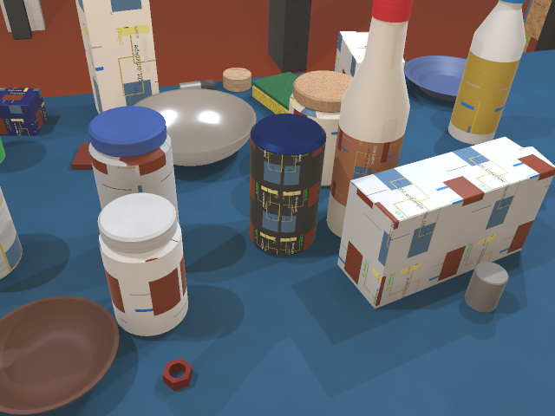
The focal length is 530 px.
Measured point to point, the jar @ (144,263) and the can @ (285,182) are fourteen centimetres apart.
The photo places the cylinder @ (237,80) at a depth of seventy-six centimetres.
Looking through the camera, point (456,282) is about forty-nine centimetres away.
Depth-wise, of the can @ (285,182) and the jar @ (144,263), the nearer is the jar.
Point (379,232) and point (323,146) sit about nine centimetres from each other.
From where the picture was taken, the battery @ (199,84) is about seventy-seven centimetres away.
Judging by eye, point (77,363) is forty centimetres from the camera.
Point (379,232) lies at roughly forty-two centimetres from the camera.
